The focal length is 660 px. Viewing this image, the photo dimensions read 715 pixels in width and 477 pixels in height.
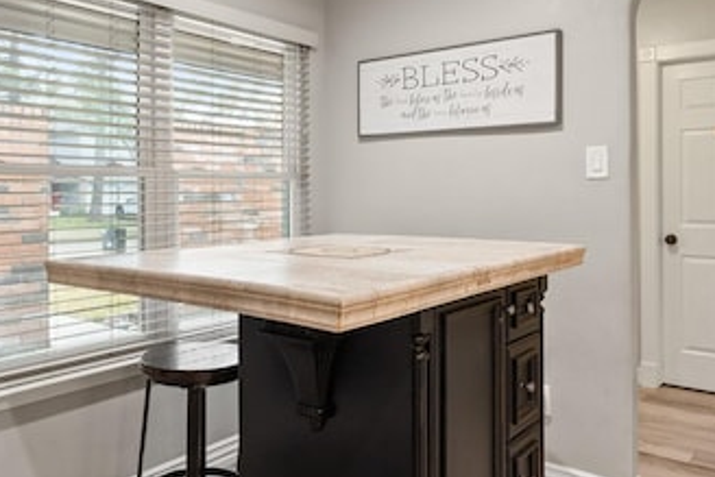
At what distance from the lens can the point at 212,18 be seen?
8.84ft

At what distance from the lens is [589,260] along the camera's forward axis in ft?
8.65

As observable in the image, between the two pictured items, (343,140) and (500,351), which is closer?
(500,351)

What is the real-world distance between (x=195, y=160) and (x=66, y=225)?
652 millimetres

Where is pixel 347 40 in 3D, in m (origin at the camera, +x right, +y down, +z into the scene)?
(-0.06, -1.01, 3.28)

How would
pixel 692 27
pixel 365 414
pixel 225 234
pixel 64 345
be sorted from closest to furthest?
pixel 365 414, pixel 64 345, pixel 225 234, pixel 692 27

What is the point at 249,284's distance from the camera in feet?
3.76

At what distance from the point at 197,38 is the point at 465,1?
118 centimetres

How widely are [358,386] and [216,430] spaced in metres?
1.55

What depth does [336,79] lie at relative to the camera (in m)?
3.33

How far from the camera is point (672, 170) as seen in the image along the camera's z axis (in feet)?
13.6

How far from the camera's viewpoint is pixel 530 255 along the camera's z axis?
1651 mm

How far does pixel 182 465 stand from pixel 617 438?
1703 millimetres

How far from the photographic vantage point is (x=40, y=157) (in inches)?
84.7

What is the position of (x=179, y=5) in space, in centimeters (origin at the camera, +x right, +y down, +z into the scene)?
(-72, -94, 254)

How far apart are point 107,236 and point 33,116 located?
1.70 ft

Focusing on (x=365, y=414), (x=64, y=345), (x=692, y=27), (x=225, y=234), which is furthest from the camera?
(x=692, y=27)

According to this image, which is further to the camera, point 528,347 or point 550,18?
point 550,18

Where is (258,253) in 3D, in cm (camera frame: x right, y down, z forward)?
(-26, 4, 171)

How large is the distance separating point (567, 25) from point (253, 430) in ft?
6.40

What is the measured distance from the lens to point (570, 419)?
2.76 metres

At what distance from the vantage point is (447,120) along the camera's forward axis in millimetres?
2956

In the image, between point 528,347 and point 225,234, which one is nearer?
point 528,347
